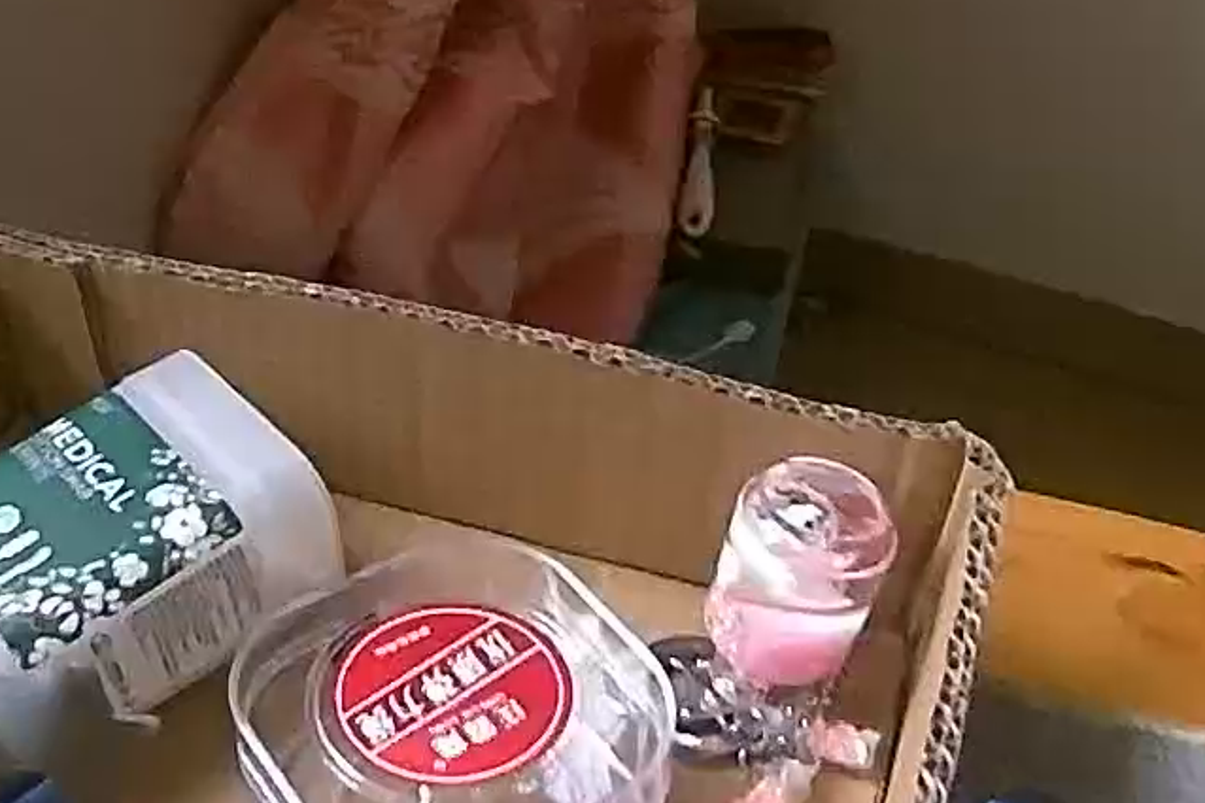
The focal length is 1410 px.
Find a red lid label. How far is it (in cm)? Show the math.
Location: (452, 692)
Edge pixels: (333, 695), (573, 695)
Size in pixels = 573 - 333 = 240 px
True size ≈ 4.3 cm
Distance = focal length · true size / size in pixels = 1410 · 4.3 / 240 = 25.3 cm
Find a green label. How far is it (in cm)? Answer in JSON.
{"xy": [74, 522], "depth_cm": 27.8}
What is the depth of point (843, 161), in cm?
117.7
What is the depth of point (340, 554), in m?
0.301
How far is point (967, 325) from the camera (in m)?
1.216
